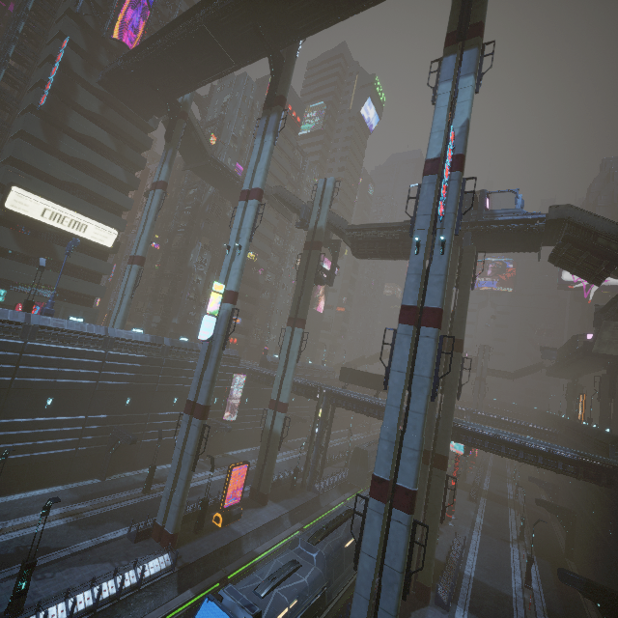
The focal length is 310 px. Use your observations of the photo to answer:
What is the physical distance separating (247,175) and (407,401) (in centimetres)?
2244

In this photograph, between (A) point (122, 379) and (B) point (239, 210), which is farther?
(A) point (122, 379)

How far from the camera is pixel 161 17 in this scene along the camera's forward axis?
4244 centimetres

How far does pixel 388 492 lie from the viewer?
1545 centimetres

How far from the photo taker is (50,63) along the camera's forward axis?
33656 mm

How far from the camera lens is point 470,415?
55156mm

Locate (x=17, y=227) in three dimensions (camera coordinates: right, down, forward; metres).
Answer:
(-30.83, -8.64, 32.72)

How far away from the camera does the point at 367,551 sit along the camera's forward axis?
15148mm

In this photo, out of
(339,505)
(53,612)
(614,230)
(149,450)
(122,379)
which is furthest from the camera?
(339,505)

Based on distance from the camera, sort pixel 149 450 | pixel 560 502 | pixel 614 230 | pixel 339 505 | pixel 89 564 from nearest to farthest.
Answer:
pixel 89 564 < pixel 614 230 < pixel 149 450 < pixel 339 505 < pixel 560 502

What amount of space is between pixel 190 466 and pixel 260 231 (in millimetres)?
44283

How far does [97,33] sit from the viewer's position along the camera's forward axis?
3594 cm

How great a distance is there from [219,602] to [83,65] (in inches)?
1992

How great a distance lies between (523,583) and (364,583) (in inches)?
898

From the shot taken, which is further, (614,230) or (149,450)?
(149,450)

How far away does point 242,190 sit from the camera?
88.1 feet

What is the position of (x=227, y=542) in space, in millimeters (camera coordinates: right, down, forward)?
(-6395, 18278, 24219)

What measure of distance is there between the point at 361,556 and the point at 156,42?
1740 inches

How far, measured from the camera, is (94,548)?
20.6 meters

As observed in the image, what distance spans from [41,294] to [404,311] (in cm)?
3972

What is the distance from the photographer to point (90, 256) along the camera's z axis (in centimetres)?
3731

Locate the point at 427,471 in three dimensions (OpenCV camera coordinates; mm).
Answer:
(9152, 12588, 23906)

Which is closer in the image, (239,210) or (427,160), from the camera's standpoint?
(427,160)
